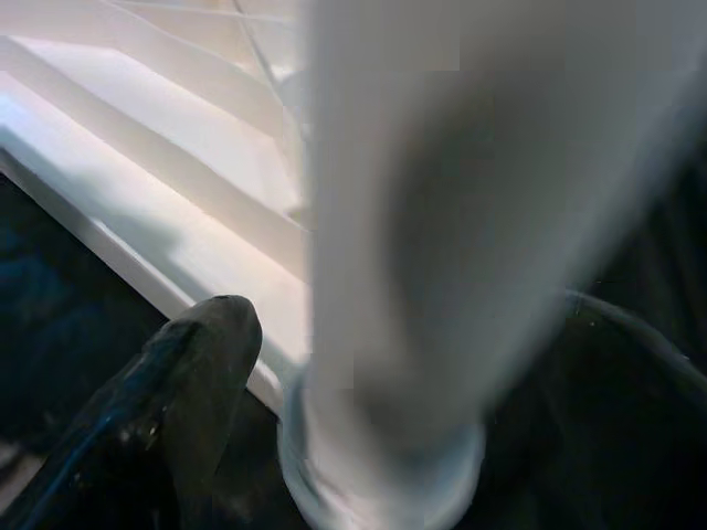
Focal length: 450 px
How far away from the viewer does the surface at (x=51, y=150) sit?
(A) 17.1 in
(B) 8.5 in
B
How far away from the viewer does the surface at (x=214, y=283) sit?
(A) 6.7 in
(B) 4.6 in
A
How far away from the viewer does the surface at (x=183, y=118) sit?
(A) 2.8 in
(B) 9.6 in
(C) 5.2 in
B
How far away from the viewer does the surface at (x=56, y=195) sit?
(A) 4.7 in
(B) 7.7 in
B
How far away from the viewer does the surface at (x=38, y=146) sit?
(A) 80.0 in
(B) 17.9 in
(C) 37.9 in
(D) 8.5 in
D
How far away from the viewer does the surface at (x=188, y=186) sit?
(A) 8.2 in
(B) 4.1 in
A
